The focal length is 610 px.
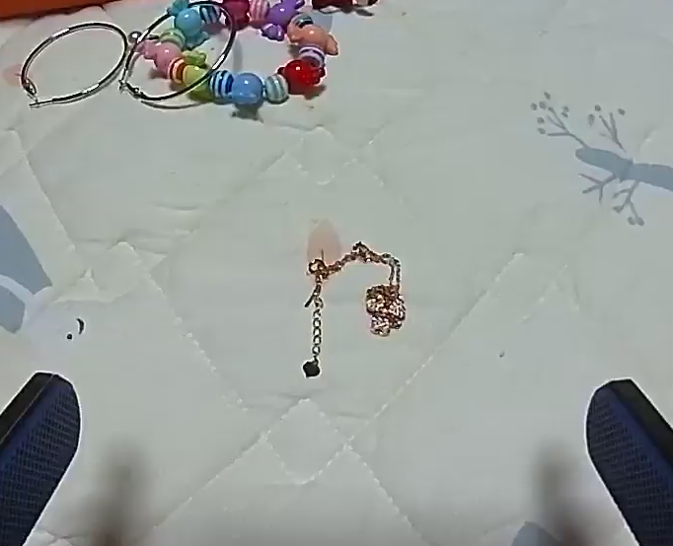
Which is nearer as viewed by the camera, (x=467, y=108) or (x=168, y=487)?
(x=168, y=487)

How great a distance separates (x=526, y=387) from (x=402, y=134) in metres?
0.083

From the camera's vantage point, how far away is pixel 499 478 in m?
0.131

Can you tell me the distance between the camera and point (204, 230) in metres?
0.163

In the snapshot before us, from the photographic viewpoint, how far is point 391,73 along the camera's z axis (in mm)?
189

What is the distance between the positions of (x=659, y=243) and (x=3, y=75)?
0.766 feet

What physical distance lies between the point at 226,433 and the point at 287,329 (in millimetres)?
30

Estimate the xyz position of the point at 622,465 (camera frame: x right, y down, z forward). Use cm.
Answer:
(4.9, 3.5, 9.4)

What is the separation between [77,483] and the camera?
13.1 centimetres

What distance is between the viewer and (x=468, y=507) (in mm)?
128

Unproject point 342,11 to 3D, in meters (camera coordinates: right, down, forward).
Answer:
(0.003, -0.094, 0.205)

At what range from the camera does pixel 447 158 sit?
0.567 feet

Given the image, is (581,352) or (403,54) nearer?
(581,352)

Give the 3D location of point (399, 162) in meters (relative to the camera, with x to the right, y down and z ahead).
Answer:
(0.018, -0.032, 0.172)

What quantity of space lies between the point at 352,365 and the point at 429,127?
78 millimetres

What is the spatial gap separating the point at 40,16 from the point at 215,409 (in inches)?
7.15

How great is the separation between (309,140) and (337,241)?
0.036 meters

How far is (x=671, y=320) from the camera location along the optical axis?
0.147 metres

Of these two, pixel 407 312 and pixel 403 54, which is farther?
pixel 403 54

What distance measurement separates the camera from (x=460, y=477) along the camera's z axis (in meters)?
0.131

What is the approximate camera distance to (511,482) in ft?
0.427
